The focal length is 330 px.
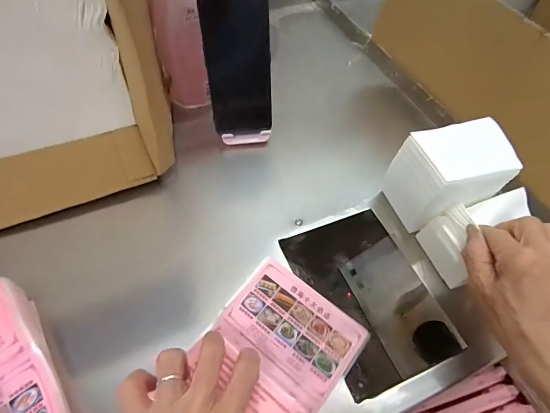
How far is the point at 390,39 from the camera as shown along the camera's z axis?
1.760ft

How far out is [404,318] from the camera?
469mm

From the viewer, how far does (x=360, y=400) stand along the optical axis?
0.939 ft

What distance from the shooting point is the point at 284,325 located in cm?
31.8

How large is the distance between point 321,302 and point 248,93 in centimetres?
27.1

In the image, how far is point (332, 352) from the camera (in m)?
0.30

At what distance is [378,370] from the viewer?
44.9 cm

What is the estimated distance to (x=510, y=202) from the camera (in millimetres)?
358

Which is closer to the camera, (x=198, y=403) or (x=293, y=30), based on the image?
(x=198, y=403)

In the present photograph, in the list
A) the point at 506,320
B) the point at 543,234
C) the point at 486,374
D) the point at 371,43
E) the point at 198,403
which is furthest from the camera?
the point at 371,43

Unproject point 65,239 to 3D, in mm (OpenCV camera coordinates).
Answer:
(-383, 61, 608)

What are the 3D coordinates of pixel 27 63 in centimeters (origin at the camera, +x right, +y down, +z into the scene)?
(-52.6, -30.4, 70.9)

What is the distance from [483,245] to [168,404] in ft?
0.95

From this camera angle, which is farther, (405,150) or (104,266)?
(104,266)

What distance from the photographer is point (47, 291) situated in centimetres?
60.7

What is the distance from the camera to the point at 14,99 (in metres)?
0.73

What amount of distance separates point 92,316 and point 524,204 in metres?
0.76

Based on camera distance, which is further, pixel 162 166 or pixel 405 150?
pixel 162 166

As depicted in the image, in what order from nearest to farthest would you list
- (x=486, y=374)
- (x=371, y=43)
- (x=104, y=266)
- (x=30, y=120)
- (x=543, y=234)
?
1. (x=543, y=234)
2. (x=486, y=374)
3. (x=371, y=43)
4. (x=104, y=266)
5. (x=30, y=120)

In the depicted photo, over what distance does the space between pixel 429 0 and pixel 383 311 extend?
442mm

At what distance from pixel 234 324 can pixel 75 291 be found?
0.49 metres

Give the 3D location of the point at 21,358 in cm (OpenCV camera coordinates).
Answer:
(-20.4, 12.2, 26.9)

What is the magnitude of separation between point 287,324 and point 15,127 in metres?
0.81
